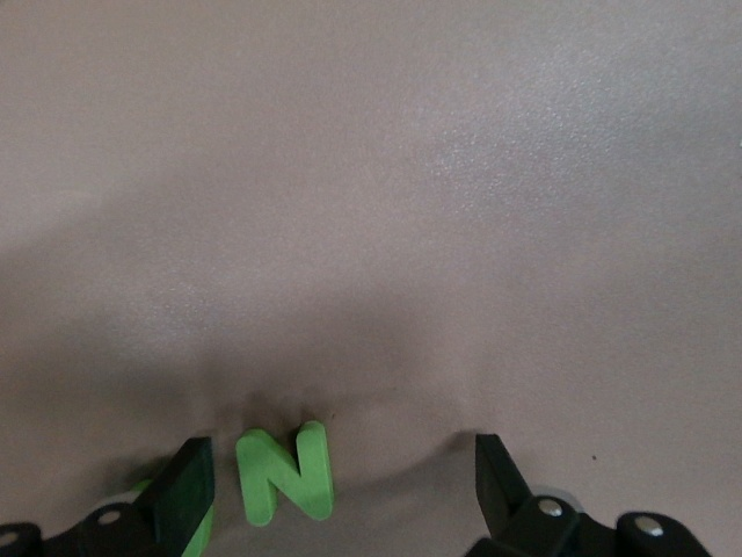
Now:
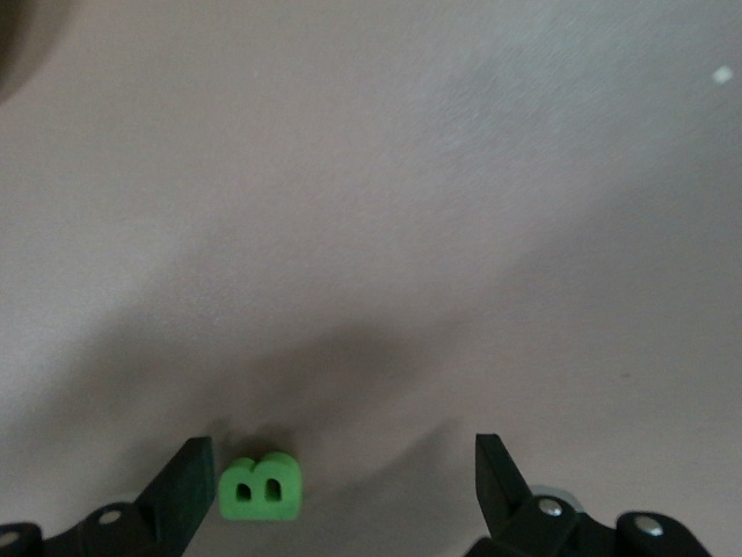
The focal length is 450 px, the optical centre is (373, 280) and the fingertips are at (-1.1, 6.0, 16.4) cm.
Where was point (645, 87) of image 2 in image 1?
[662, 144]
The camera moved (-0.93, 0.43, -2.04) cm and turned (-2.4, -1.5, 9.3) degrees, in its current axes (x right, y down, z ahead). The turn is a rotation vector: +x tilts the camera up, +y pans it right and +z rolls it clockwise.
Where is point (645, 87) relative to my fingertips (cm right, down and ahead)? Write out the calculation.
Same point in image 1: (662, 144)
Lens distortion: small
Without the rotation = (662, 144) rotated by (2.4, 1.5, -9.3) degrees = (655, 73)
Shift in y = 73 - 87 = -14 px
Pixels from centre = 73 - 280 = -207 px
Depth = (focal length · move down - pixels from centre · move ahead) / shift = (450 · 0.43 - (-207) · (-2.04)) / (-14) = (193.5 - 422.28) / (-14) = -228.78 / (-14) = 16.3 cm
Right of the camera ≈ 10.0 cm
Down from the camera ≈ -7.1 cm
From the fingertips = (right, down, depth) - fingertips = (10.0, -7.1, 16.3) - (-1.1, 6.0, 16.4) = (11.1, -13.1, -0.1) cm
Is that point where the fingertips would close? no
